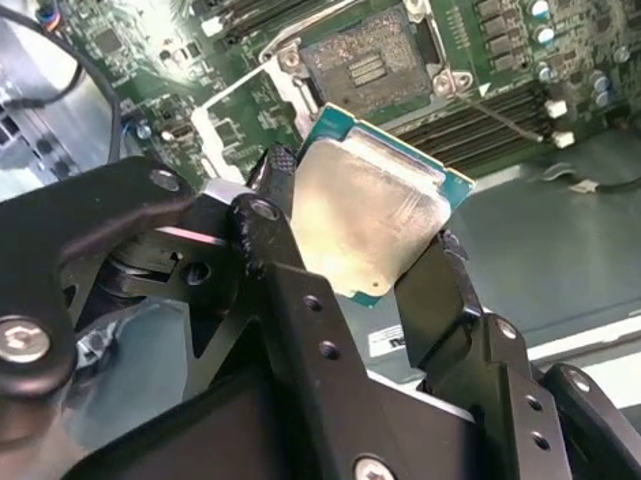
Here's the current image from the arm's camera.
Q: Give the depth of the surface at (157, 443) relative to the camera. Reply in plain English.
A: The picture puts the surface at (157, 443) at a depth of 6 centimeters.
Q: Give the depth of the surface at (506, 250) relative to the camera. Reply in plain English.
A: The picture puts the surface at (506, 250) at a depth of 28 centimeters.
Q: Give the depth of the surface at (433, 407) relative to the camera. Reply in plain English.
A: The picture puts the surface at (433, 407) at a depth of 9 centimeters.
